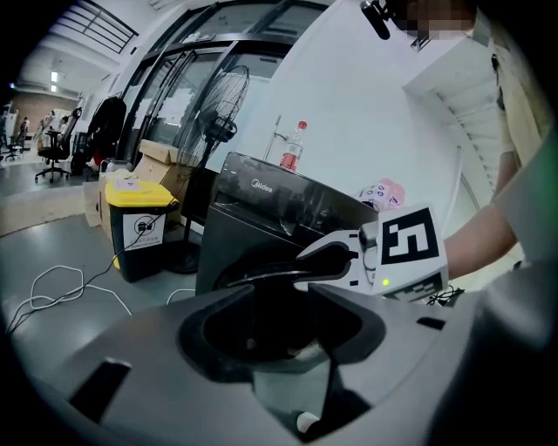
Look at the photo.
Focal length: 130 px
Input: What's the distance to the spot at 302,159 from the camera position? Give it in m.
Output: 0.899 m
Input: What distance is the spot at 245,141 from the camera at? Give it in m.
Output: 0.896 m
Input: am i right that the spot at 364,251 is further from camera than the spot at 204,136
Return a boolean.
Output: False
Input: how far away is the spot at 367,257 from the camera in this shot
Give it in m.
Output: 0.128 m
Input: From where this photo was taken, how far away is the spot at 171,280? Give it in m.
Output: 0.706 m
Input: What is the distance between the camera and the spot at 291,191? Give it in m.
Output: 0.255 m
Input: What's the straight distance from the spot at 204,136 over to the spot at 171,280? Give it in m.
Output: 0.989 m
